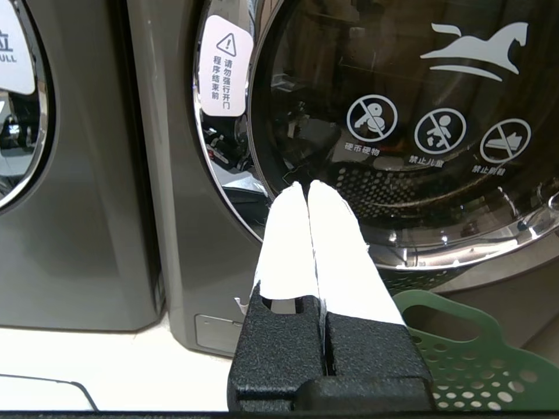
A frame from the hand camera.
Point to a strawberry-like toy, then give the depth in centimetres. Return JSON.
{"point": null, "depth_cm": null}

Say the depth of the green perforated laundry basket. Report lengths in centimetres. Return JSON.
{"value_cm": 54.3}

